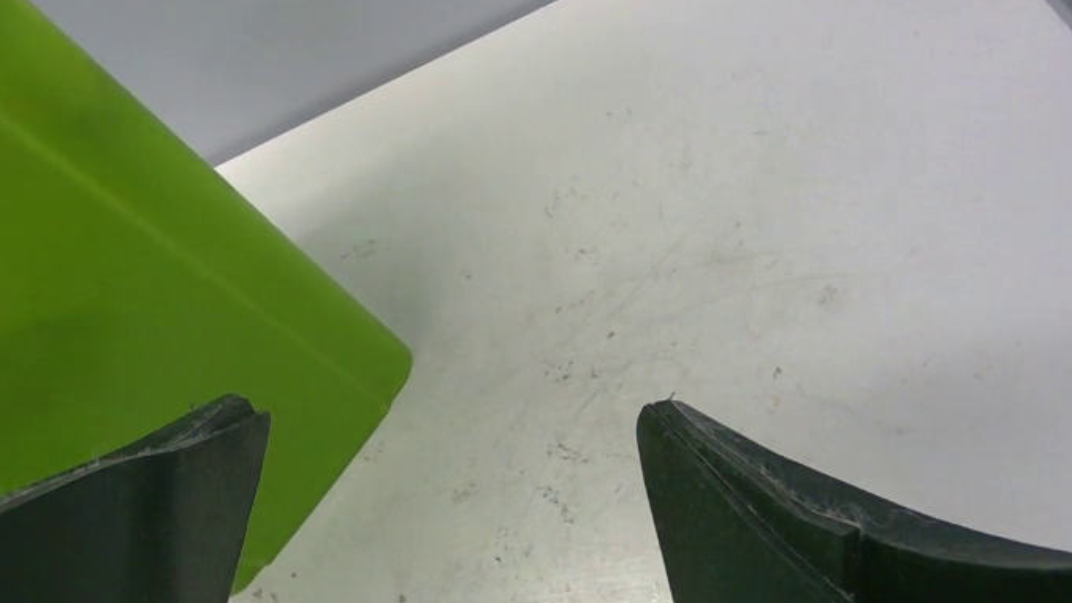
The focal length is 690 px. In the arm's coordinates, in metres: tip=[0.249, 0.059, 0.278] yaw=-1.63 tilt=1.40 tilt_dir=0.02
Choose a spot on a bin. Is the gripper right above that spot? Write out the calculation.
Bin: at (54, 290)
Going straight down, the gripper lands at: (696, 586)
Gap right in the image ≈ -0.214 m
Gap up in the image ≈ 0.107 m
Image right, in the arm's axes = (cos(yaw), sin(yaw)) = (cos(-1.63), sin(-1.63)) = (-0.059, -0.998)
Image up, in the arm's axes = (-sin(yaw), cos(yaw)) = (0.998, -0.059)
Move = gap right × image right + gap up × image up = -0.214 × (-0.059, -0.998) + 0.107 × (0.998, -0.059) = (0.119, 0.207) m
Goal = tip + move = (0.249, 0.059) + (0.119, 0.207) = (0.368, 0.266) m
Distance to move = √(0.119² + 0.207²) = 0.239 m
Lined up (within 0.02 m)? 0.239 ≥ 0.02, so no
